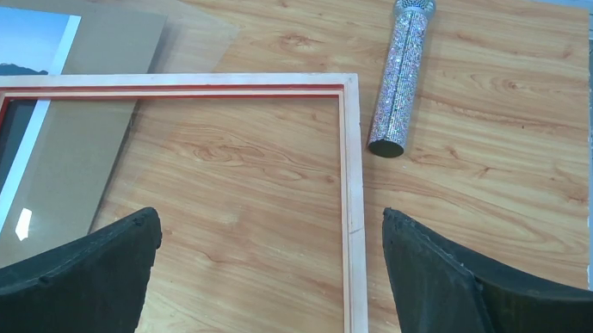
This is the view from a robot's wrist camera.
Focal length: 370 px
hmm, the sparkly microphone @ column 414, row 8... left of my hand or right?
right

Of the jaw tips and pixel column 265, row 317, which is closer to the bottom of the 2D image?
pixel column 265, row 317

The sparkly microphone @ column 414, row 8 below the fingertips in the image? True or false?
false

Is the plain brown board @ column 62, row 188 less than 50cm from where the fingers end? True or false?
true

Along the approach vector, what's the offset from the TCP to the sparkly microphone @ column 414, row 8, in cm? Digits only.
36.1

